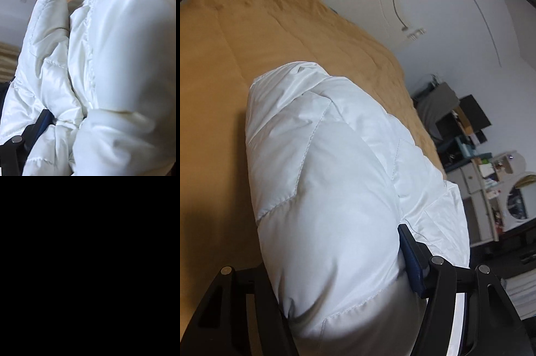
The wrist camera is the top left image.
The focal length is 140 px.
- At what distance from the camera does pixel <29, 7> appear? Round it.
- 163 cm.
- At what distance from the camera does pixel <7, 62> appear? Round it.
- 188 cm.
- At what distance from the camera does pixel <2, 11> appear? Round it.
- 150 cm.
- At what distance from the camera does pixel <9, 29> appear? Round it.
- 177 cm.
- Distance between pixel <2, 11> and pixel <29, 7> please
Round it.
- 41 cm.
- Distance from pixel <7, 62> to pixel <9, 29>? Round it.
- 53 cm.
